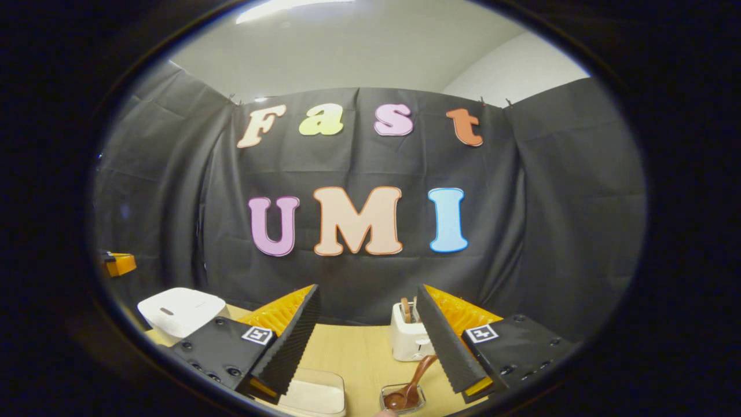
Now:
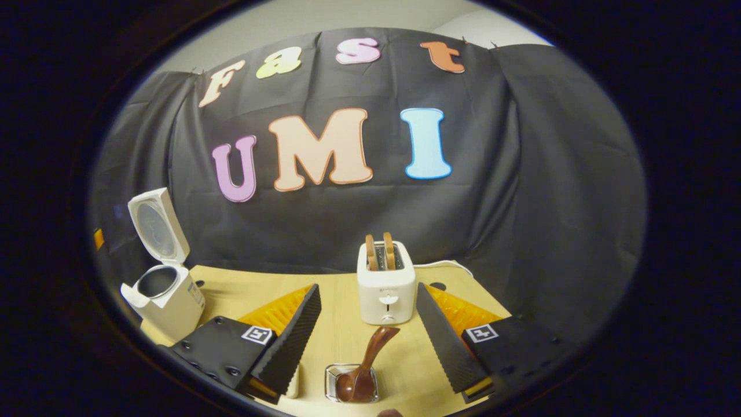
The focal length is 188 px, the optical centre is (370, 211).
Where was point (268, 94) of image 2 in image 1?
[311, 156]
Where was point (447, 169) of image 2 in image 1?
[464, 243]
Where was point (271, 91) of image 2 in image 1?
[314, 152]
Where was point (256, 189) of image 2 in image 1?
[293, 247]
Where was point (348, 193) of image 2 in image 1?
[380, 262]
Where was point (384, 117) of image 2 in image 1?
[414, 195]
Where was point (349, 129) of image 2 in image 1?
[385, 207]
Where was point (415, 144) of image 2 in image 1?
[439, 222]
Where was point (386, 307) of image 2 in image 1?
[418, 347]
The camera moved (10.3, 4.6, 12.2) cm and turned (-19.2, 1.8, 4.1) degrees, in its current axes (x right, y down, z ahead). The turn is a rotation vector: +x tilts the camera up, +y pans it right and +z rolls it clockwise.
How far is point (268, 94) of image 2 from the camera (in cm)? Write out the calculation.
In image 1: (311, 156)
Lens distortion: too large to triangulate
Estimated depth ≈ 54.0 cm
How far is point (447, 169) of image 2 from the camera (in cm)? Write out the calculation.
In image 1: (464, 243)
Lens distortion: too large to triangulate
Estimated depth ≈ 61.6 cm
